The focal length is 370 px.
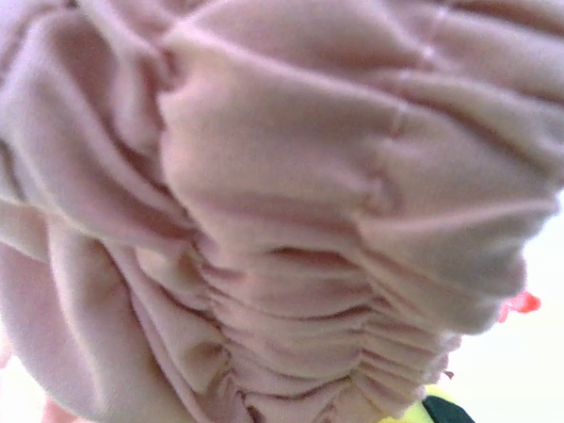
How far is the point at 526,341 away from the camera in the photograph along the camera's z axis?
0.440m

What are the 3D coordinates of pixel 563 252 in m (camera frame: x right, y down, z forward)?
(0.332, 0.048, 0.431)

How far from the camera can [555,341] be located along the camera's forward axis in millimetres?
422

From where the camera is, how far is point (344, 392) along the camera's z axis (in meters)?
0.071

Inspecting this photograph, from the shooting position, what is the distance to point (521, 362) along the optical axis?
0.440 metres

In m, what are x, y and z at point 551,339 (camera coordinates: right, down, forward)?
(0.314, 0.149, 0.425)

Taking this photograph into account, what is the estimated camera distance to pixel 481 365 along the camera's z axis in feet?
1.530

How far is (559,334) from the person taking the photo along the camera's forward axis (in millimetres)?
420

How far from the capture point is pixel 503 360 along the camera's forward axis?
452mm

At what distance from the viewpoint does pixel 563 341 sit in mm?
418

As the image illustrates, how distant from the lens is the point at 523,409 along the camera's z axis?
0.431 meters

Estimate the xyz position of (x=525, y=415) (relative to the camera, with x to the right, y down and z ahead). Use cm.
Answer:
(28.7, 24.1, 42.9)
